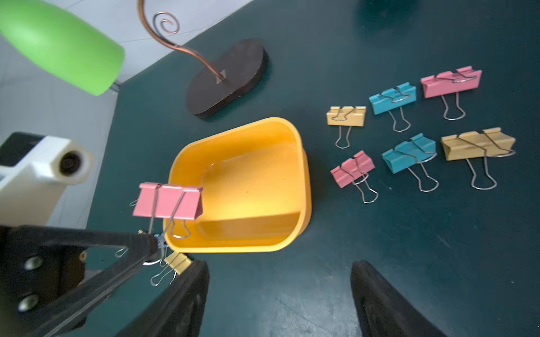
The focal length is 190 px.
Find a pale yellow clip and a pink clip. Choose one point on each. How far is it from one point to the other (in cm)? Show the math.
Pale yellow clip: at (458, 149), depth ≈ 21.2 cm
Pink clip: at (169, 192), depth ≈ 15.8 cm
Offset in the image plane ≈ 29.6 cm
Depth offset = 21.2 - 15.8 = 5.4 cm
Total distance = √(offset in the image plane² + depth offset²) = √(29.6² + 5.4²) = 30.1 cm
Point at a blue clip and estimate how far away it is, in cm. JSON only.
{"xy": [392, 102], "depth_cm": 23.9}
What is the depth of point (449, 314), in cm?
19.2
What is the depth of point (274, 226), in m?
0.294
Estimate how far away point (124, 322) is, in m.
0.380
